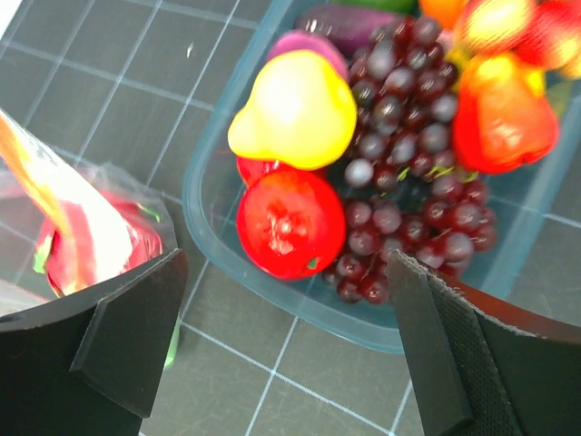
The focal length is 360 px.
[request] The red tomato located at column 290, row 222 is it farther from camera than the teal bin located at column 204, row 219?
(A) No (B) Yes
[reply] (A) No
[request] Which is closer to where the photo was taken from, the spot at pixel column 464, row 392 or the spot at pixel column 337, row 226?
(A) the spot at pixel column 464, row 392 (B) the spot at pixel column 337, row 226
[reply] (A) the spot at pixel column 464, row 392
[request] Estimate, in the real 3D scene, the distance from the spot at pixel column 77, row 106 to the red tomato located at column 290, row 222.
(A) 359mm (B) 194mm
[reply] (A) 359mm
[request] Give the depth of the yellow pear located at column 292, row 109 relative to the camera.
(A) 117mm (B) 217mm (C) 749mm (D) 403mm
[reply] (B) 217mm
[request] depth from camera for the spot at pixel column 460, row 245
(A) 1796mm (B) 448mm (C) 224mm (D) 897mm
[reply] (C) 224mm
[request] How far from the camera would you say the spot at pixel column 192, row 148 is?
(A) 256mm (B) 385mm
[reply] (B) 385mm
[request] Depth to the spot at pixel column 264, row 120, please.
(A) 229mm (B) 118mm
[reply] (A) 229mm
